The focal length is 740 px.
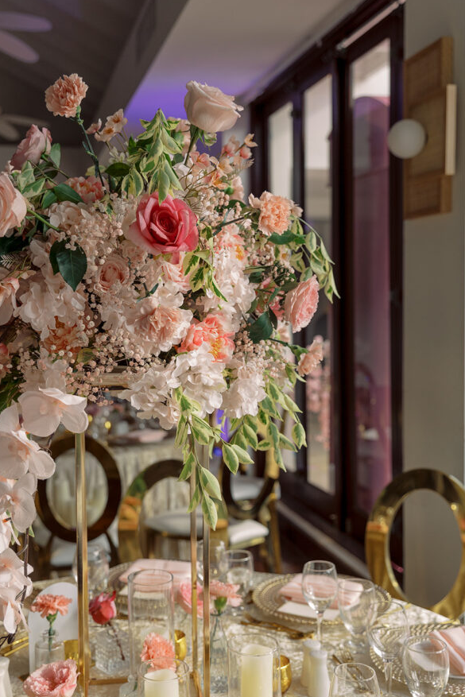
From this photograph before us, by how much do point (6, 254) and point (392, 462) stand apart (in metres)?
2.53

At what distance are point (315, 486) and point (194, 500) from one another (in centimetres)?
338

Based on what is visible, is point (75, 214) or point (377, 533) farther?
point (377, 533)

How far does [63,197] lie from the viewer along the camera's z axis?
1016 millimetres

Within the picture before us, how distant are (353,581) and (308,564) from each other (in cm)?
10

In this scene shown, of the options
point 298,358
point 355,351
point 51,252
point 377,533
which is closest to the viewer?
point 51,252

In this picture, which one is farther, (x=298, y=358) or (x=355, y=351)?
(x=355, y=351)

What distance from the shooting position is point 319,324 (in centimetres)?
424

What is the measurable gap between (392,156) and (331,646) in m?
2.29

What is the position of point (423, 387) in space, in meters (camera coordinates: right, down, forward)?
(0.66, 0.14, 2.57)

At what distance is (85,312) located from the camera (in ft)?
3.32

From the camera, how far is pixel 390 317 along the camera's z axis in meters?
3.25

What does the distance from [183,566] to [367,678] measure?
0.86 meters

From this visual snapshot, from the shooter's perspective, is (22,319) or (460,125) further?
(460,125)

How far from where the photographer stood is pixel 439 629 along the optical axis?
1.60 m

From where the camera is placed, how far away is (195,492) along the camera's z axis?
39.9 inches

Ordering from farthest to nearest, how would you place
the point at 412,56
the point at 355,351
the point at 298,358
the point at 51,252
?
the point at 355,351, the point at 412,56, the point at 298,358, the point at 51,252

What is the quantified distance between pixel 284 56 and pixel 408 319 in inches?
94.1

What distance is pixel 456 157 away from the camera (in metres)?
2.33

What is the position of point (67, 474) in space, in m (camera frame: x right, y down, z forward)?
(-0.76, 0.58, 3.38)

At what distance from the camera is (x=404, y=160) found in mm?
2630

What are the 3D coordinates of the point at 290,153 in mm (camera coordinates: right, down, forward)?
(391, -1314, 4994)

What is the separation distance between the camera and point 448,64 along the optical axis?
2335 millimetres
